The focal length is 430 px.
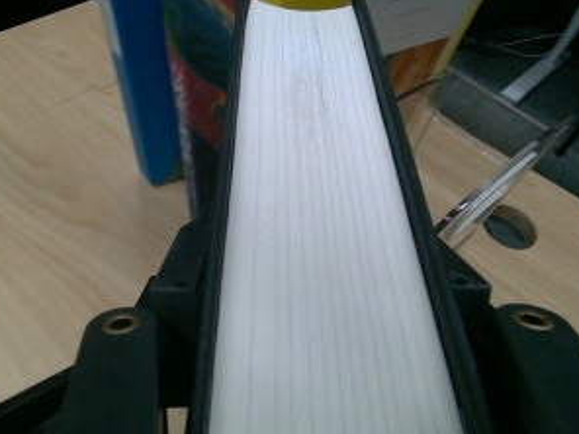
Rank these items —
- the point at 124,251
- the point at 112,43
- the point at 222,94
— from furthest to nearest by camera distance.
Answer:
the point at 124,251, the point at 112,43, the point at 222,94

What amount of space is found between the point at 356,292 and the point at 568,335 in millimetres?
31

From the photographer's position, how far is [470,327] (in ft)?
0.248

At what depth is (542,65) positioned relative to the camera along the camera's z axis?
1.704 m

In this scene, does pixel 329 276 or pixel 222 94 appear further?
pixel 222 94

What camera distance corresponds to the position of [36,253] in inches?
12.41

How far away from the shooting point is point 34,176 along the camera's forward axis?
0.357m

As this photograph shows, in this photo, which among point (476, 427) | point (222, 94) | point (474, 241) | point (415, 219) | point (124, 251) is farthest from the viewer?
point (474, 241)

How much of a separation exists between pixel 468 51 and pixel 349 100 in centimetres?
195.3

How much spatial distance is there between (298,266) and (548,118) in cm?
180.9

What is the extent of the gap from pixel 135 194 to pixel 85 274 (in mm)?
83

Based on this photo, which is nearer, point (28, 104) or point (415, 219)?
point (415, 219)

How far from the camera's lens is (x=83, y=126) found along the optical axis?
399 mm

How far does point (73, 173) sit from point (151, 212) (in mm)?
84

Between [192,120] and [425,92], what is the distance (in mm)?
162

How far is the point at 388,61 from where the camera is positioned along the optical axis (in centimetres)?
25.4

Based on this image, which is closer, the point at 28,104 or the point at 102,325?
the point at 102,325

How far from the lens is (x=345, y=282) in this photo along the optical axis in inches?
2.93

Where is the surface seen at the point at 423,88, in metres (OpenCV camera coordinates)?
(0.091, -0.087, 0.294)

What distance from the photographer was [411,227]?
8.2 cm

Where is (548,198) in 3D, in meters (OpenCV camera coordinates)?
(0.248, -0.018, 0.420)

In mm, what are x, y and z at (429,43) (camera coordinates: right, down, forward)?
(85, -106, 264)

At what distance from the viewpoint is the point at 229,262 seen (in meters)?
0.075
